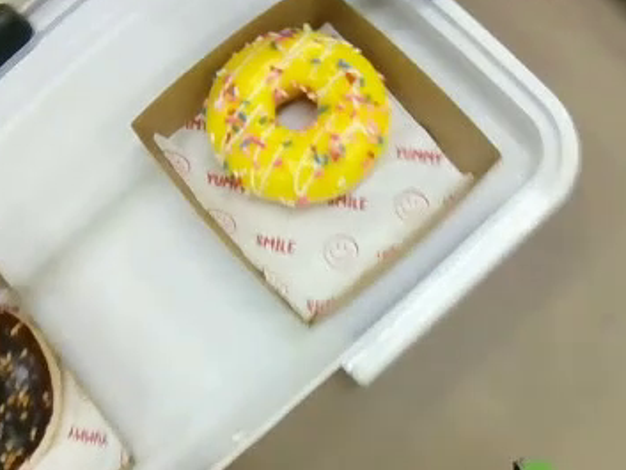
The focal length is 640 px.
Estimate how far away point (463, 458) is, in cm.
32.5
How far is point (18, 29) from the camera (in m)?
0.148
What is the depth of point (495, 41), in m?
0.322
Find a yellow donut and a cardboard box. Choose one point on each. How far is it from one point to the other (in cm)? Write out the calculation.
Yellow donut: at (284, 165), depth ≈ 30.5 cm
Cardboard box: at (314, 6), depth ≈ 32.9 cm
Gap across the image ≈ 9.7 cm
Depth gap = 32.9 - 30.5 = 2.4 cm
Straight-line distance = √(gap across the image² + depth gap²) = √(9.7² + 2.4²) = 10.0 cm
